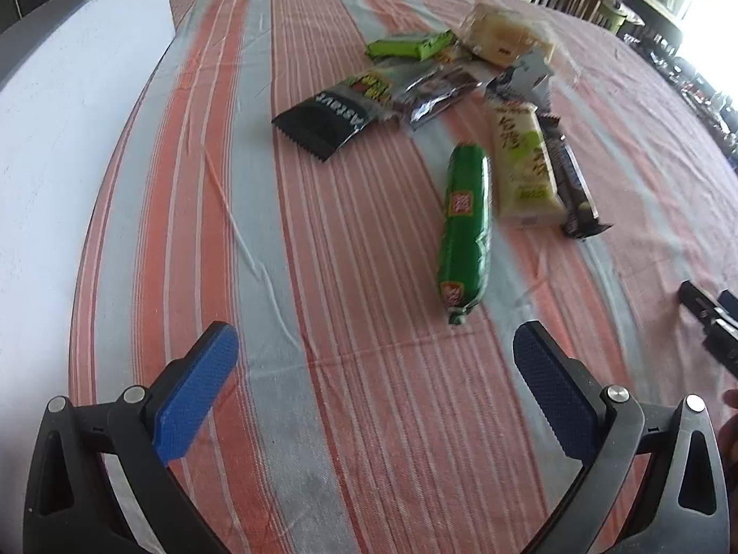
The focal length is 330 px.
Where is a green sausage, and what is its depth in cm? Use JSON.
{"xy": [465, 230], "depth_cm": 14.2}
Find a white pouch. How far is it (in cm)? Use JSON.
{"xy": [528, 75], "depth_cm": 20.0}
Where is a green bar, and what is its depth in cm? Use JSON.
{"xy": [412, 45], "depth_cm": 21.8}
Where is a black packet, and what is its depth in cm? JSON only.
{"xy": [327, 119], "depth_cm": 18.0}
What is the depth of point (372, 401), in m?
0.119
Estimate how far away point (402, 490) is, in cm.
10.0
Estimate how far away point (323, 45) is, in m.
0.249
